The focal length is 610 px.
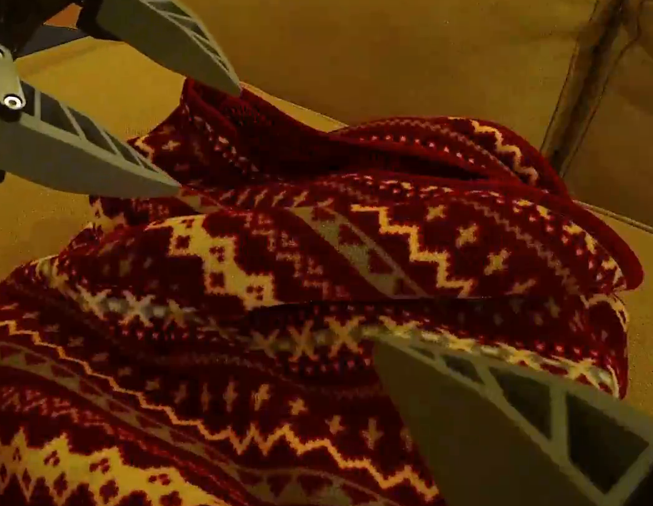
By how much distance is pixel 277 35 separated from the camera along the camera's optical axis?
766 mm

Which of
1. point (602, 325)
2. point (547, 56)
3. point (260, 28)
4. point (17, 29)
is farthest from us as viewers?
point (260, 28)

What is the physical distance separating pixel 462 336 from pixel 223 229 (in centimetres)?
11.8

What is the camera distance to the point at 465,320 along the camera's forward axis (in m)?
0.30

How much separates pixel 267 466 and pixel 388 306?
92mm

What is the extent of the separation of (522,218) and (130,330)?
7.59 inches

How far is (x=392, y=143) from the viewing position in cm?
36.8

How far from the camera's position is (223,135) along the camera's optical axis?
0.39 metres

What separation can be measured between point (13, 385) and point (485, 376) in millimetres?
253

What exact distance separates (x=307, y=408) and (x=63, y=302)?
5.49 inches

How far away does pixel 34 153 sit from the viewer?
18.5cm

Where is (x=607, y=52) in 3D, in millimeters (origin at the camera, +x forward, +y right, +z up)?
(686, 312, 213)

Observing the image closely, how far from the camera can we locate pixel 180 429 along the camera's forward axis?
0.26 meters

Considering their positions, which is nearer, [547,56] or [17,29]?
[17,29]

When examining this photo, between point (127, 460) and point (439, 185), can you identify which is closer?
point (127, 460)

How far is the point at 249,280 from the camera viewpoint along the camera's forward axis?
28.4cm

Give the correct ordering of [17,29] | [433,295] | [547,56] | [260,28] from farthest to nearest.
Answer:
[260,28]
[547,56]
[433,295]
[17,29]

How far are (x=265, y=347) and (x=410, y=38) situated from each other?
0.52 meters

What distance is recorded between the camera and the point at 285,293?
28.4cm

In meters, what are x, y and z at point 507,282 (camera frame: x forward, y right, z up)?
(0.291, 0.081, -0.013)

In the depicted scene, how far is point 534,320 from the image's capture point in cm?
29.5

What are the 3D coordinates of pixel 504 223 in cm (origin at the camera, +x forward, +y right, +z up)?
(29.9, 8.2, 1.3)

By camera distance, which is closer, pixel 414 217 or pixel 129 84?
pixel 414 217
